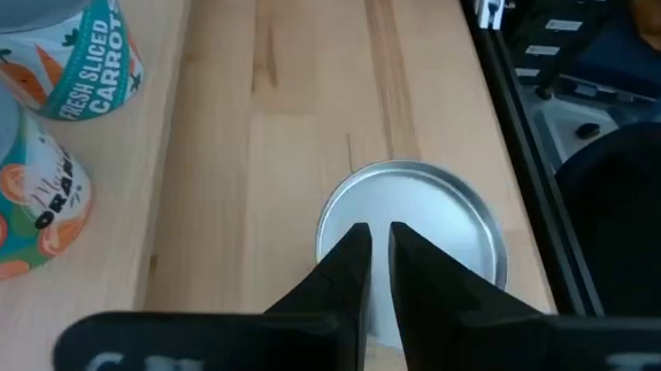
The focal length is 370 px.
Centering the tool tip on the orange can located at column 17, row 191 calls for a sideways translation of 0.121 meters left.
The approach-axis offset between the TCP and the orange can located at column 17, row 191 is 0.018 meters.
